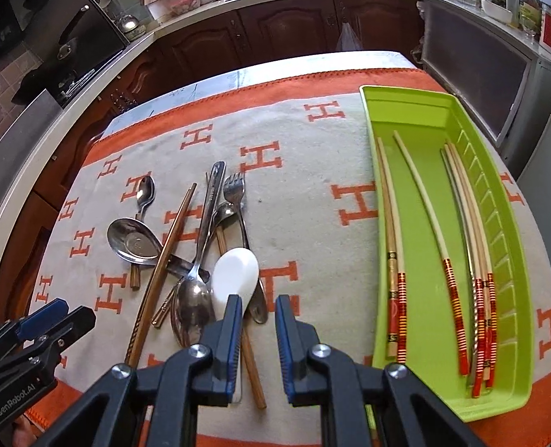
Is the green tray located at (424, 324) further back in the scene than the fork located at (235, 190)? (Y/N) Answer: N
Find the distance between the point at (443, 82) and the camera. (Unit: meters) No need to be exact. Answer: About 0.65 m from the camera.
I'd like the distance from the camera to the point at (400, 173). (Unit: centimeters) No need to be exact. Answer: 22 cm from the camera.
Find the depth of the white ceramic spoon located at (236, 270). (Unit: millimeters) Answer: Approximately 182 mm.
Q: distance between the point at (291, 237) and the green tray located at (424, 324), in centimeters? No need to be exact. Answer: 13 cm or so.
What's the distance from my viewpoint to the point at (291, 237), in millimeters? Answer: Roughly 211 mm from the viewpoint.
